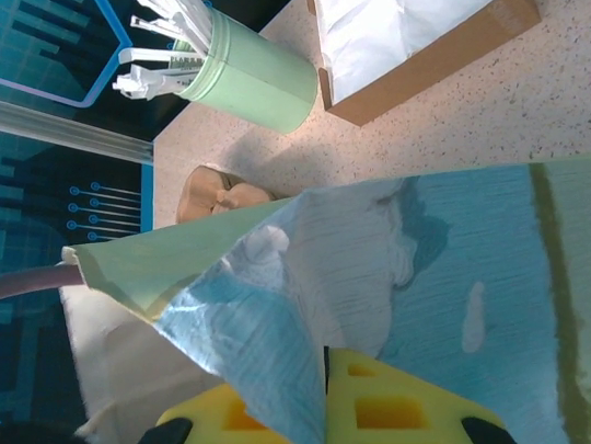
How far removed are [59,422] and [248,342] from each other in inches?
33.29

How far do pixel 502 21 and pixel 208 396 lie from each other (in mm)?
381

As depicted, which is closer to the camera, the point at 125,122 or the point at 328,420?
the point at 328,420

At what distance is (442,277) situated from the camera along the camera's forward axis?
0.440ft

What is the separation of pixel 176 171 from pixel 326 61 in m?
0.456

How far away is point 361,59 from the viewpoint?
436 millimetres

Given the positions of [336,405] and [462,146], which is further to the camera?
[462,146]

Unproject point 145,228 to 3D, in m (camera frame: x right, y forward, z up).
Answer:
(-0.324, 0.943, -0.013)

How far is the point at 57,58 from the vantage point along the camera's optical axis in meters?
0.733

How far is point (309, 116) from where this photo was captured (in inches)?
21.99

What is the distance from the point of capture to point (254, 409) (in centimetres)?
6.0

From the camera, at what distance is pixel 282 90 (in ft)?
1.718

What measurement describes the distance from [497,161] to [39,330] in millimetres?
781

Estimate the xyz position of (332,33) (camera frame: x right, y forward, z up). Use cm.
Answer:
(4.2, 48.0, 21.5)

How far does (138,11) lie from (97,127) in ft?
1.137

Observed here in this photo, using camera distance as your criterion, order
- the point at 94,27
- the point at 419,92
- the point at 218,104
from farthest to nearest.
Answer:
1. the point at 94,27
2. the point at 218,104
3. the point at 419,92

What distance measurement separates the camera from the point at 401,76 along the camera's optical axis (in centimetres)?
40.1

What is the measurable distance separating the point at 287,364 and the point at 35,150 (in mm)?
958

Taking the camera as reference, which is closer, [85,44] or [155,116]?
[85,44]

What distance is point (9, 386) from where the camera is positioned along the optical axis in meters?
0.718

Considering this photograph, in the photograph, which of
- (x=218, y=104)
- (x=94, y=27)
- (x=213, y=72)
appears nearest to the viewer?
(x=213, y=72)

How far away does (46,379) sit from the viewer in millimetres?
753

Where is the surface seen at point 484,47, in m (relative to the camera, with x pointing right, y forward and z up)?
(0.169, 0.370, 0.157)
